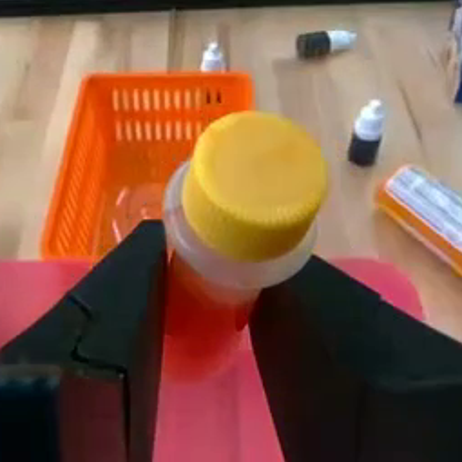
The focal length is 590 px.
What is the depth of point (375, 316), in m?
0.070
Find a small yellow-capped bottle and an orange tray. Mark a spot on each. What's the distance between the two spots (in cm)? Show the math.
Small yellow-capped bottle: pixel (249, 187), depth ≈ 6.5 cm
Orange tray: pixel (144, 113), depth ≈ 40.5 cm
Gap in the image plane ≈ 3.1 cm
Depth gap = 40.5 - 6.5 = 34.0 cm
Total distance = √(gap in the image plane² + depth gap²) = √(3.1² + 34.0²) = 34.1 cm
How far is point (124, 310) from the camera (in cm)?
7.1
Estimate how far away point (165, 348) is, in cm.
10.1
